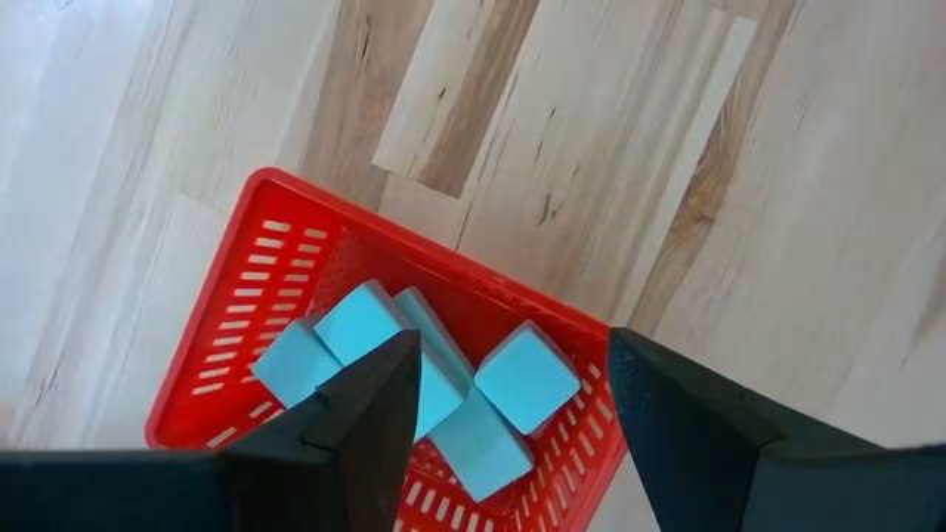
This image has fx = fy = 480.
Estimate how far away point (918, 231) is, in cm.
18.8
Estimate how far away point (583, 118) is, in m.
0.204
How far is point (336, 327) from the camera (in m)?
0.186
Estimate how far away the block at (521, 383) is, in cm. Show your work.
True span ≈ 3.2 cm
Edge pixels: (497, 406), (558, 348)
Span in pixels = √((558 − 497)² + (406 − 348)²) = 84 px
Distance = focal length × true span / span in pixels = 480 × 3.2 / 84 = 18.3 cm
